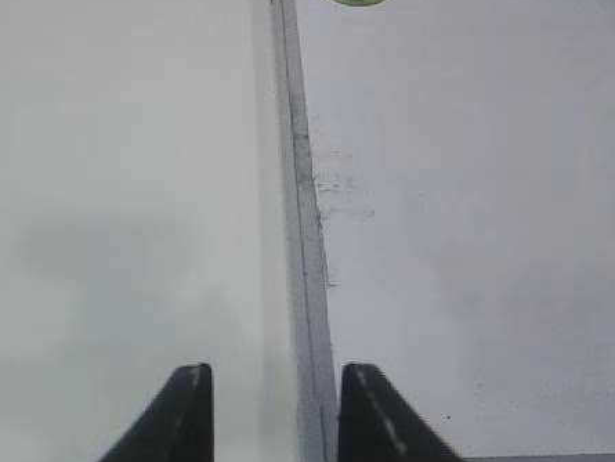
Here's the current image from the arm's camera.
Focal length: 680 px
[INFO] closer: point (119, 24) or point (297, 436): point (297, 436)
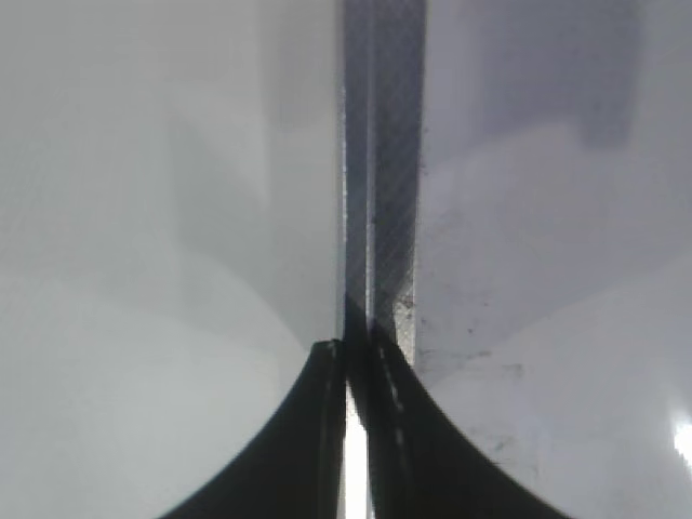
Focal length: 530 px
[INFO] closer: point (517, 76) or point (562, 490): point (517, 76)
